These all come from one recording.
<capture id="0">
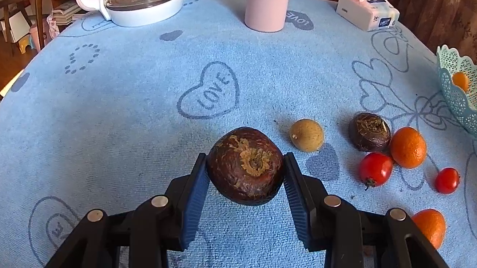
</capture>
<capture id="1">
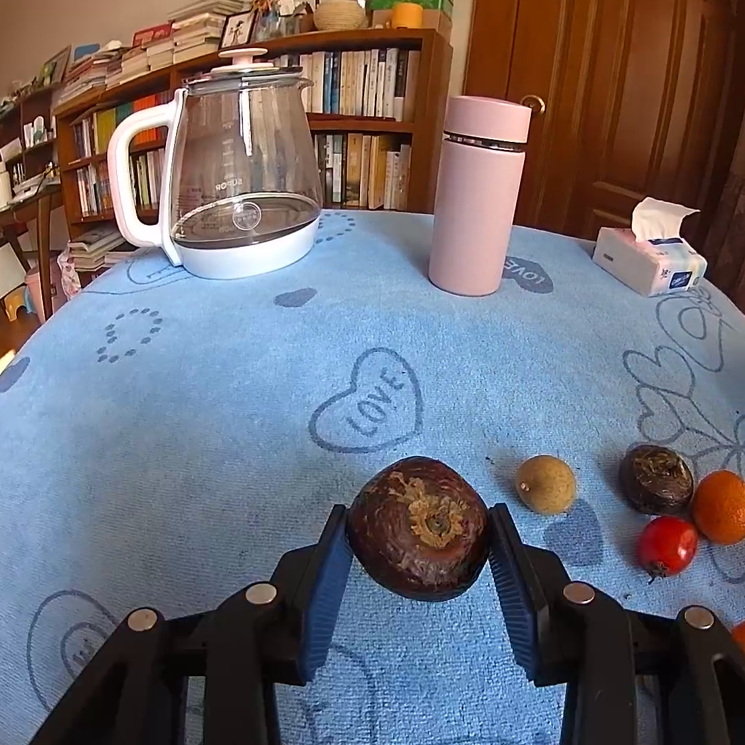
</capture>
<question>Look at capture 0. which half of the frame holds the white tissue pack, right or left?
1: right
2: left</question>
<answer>1</answer>
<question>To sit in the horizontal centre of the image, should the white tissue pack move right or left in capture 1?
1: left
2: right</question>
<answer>1</answer>
